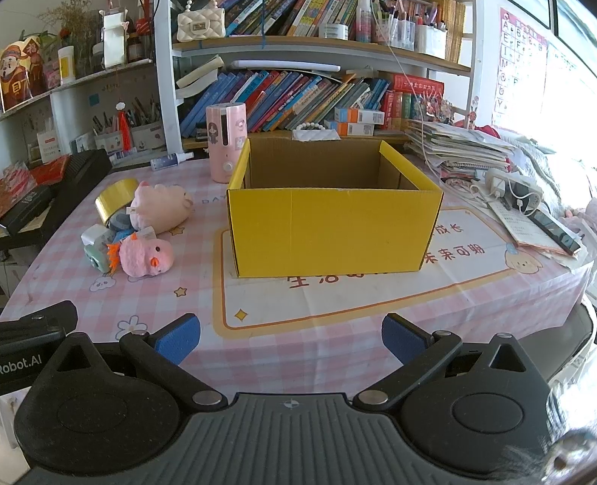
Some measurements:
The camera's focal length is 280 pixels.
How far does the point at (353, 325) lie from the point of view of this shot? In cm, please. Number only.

28.8

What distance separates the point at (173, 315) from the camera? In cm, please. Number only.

28.7

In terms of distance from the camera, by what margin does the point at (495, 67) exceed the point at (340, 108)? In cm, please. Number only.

16.0

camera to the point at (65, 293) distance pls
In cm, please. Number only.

29.3

